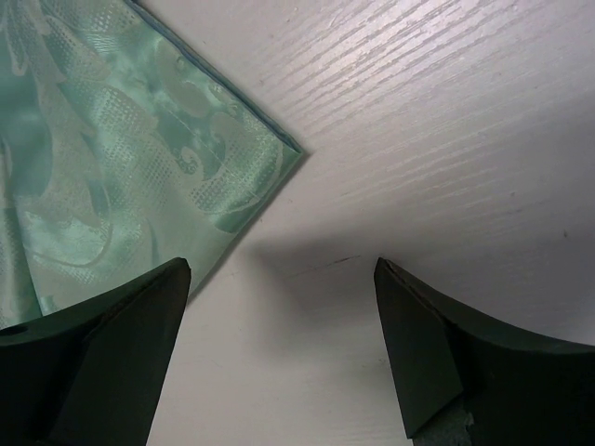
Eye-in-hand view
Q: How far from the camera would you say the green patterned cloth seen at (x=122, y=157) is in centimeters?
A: about 18.9 centimeters
